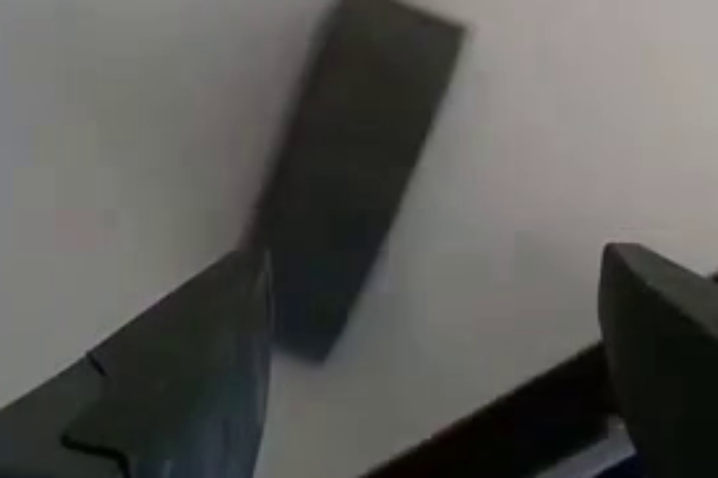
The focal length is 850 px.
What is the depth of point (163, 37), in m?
0.130
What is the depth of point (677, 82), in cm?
13.7
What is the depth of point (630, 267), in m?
0.097
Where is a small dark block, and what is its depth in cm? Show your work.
Pixel: (361, 163)
Edge pixels: (277, 150), (401, 200)
Apparent span = √((401 - 277)² + (200 - 150)²) = 134 px
True span ≈ 2.1 cm
Distance = focal length · true span / apparent span = 850 · 2.1 / 134 = 13.3 cm
